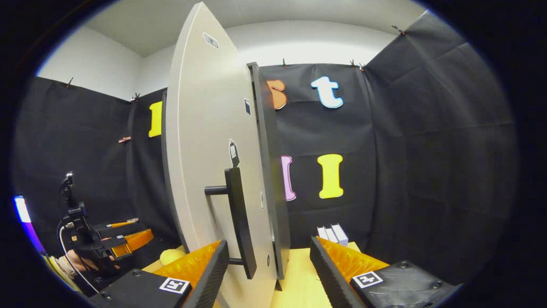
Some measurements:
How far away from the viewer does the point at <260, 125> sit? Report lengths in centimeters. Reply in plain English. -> It's 44.7 centimeters away.
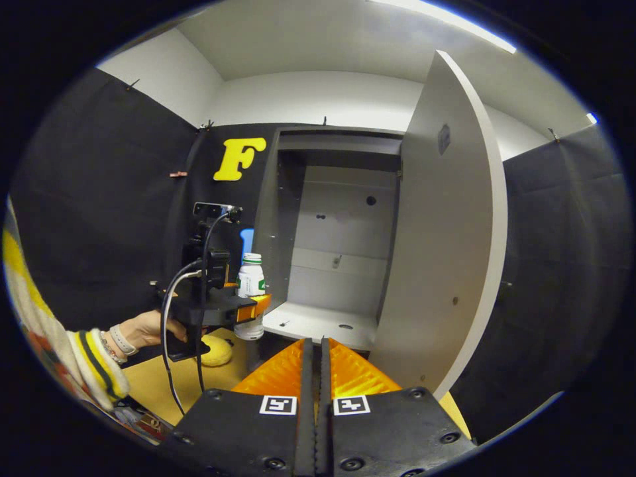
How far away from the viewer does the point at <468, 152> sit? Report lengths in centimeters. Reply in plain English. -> It's 12.7 centimeters away.
